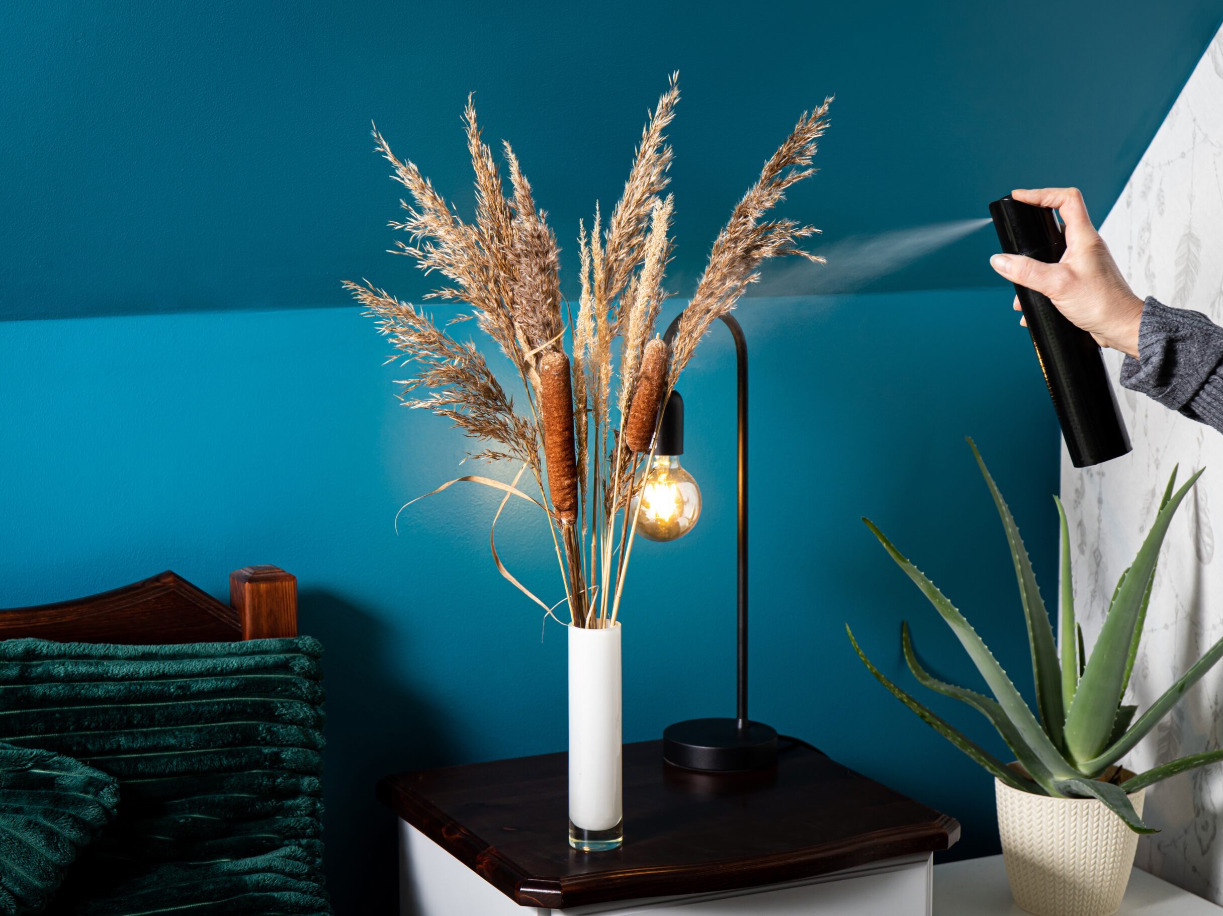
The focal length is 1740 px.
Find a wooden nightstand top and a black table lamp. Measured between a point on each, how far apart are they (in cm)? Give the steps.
Wooden nightstand top: at (662, 824), depth ≈ 154.3 cm
Black table lamp: at (674, 522), depth ≈ 165.2 cm
Gap across the image ≈ 26.5 cm
Depth gap = 165.2 - 154.3 = 10.9 cm
Straight-line distance = sqrt(gap across the image^2 + depth gap^2) = sqrt(26.5^2 + 10.9^2) = 28.7 cm
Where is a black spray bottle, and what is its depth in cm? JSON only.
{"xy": [1063, 341], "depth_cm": 151.1}
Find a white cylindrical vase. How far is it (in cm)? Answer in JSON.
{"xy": [593, 739], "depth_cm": 145.1}
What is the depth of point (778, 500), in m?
1.936
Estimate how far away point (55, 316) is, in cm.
162.4
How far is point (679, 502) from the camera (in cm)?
165.2
